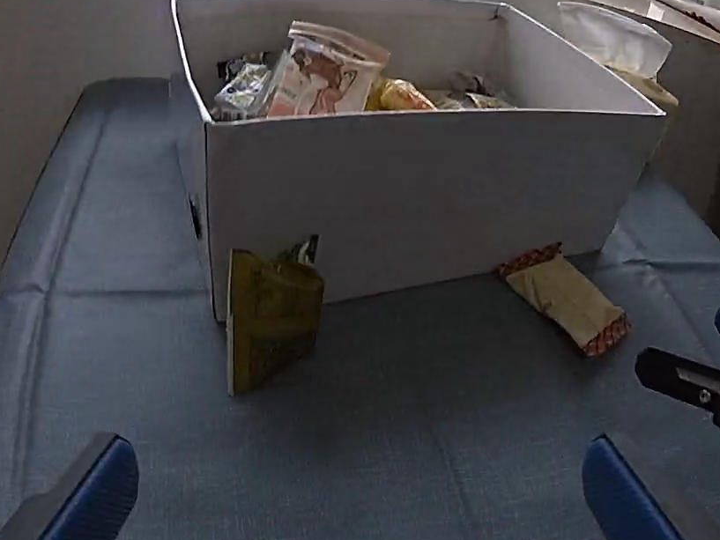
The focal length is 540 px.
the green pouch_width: 1.8 inches.
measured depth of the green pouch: 9.9 inches.
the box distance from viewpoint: 10.7 inches.
